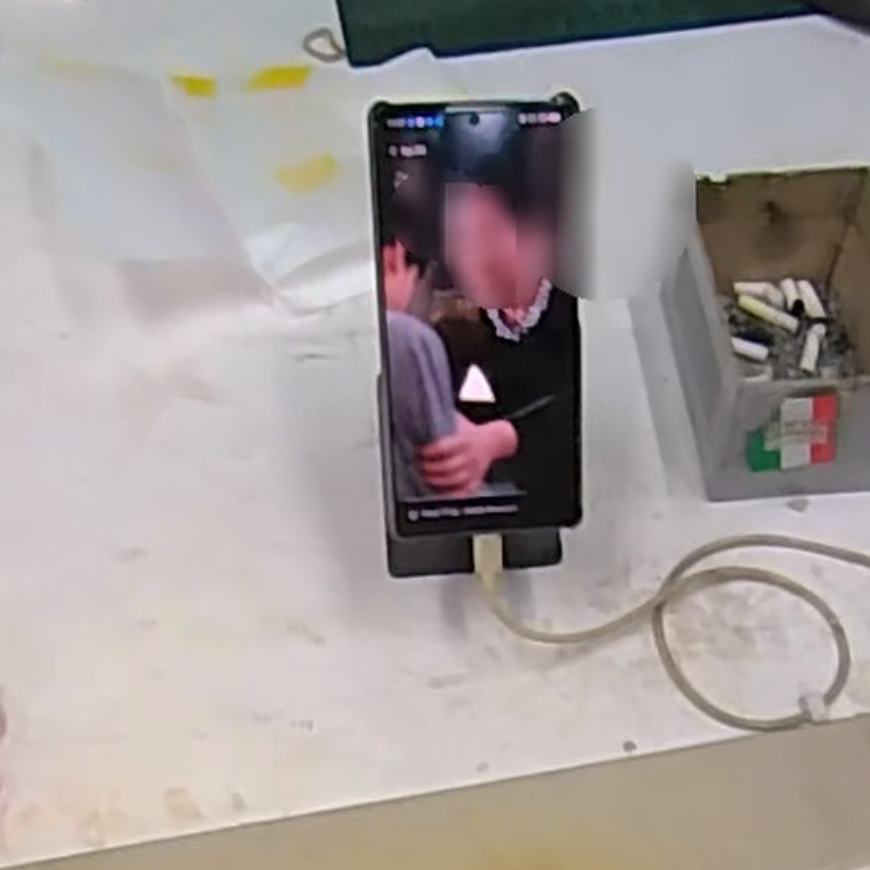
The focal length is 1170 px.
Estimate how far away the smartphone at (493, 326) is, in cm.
44.8
